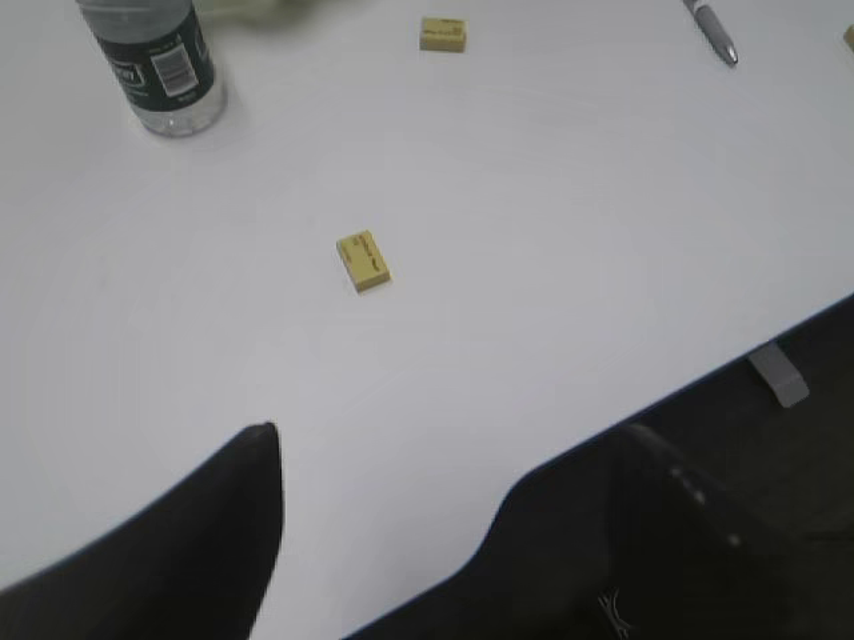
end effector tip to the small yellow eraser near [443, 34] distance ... 412 millimeters.
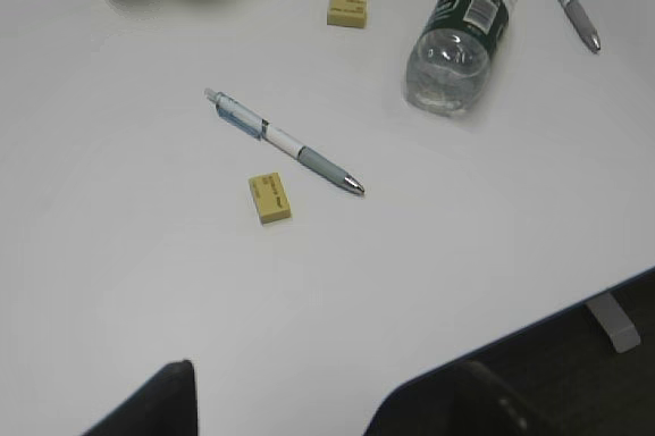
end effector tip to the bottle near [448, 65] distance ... 335 millimeters.
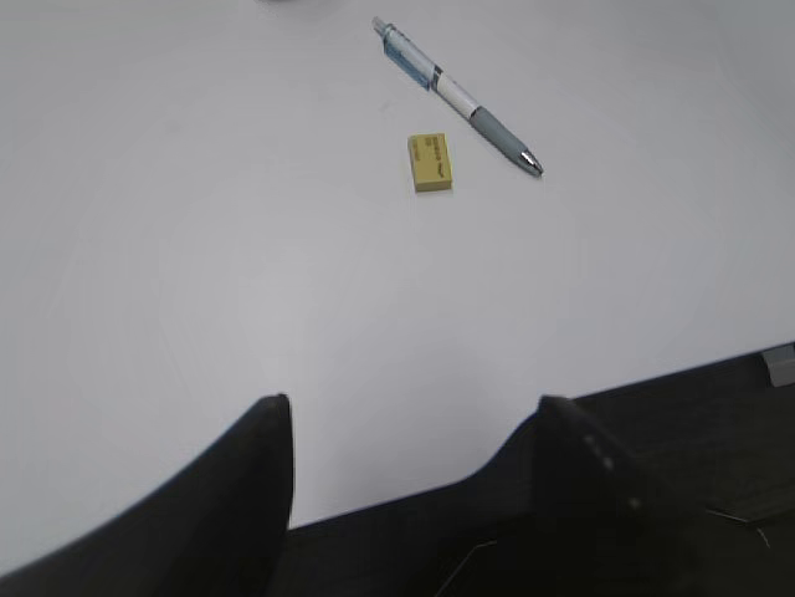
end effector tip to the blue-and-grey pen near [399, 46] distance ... 318 millimeters.
